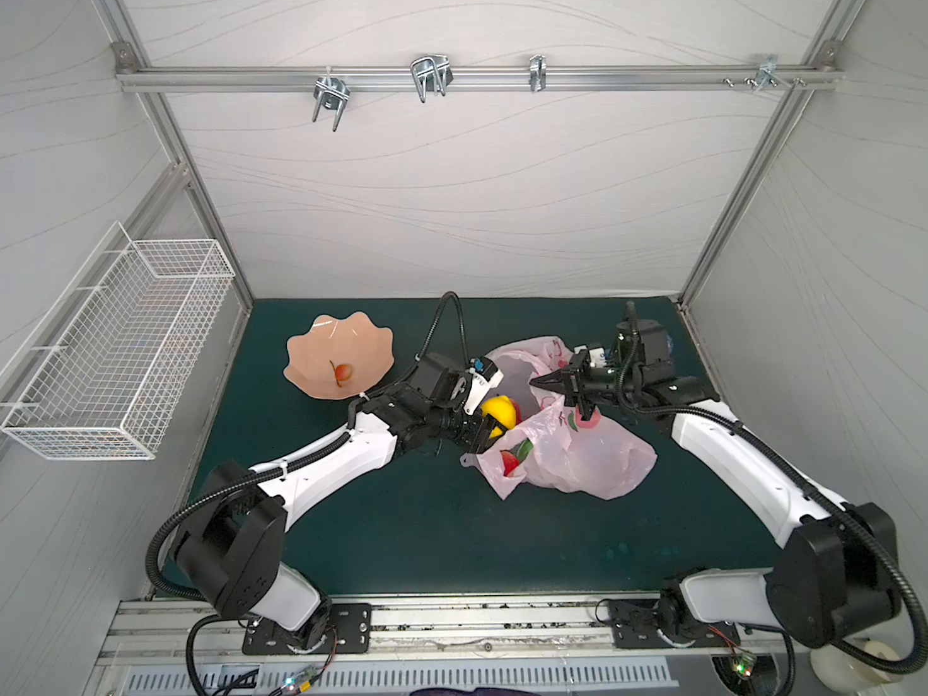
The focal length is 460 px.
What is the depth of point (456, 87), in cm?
80.3
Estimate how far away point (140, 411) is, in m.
0.59
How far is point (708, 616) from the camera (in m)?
0.62
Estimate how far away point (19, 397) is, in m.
0.57
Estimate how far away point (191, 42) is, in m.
0.81
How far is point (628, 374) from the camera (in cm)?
65.6
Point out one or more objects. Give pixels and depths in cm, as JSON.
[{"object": "dark blue knife", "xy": [487, 695], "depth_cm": 69.4}, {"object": "white wire basket", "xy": [97, 382], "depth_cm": 68.5}, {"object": "aluminium cross rail", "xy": [129, 77], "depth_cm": 78.8}]
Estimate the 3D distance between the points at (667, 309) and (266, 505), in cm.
115.1
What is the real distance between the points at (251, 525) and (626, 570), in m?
0.68
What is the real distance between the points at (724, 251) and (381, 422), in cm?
99.3
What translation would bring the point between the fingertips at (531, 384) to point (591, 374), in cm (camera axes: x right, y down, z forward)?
8.1, -2.3, -7.6
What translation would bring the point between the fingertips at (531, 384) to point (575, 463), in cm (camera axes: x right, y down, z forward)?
6.5, 12.6, -4.5
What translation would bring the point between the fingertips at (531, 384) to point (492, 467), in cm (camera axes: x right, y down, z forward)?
-6.7, 14.4, -0.1
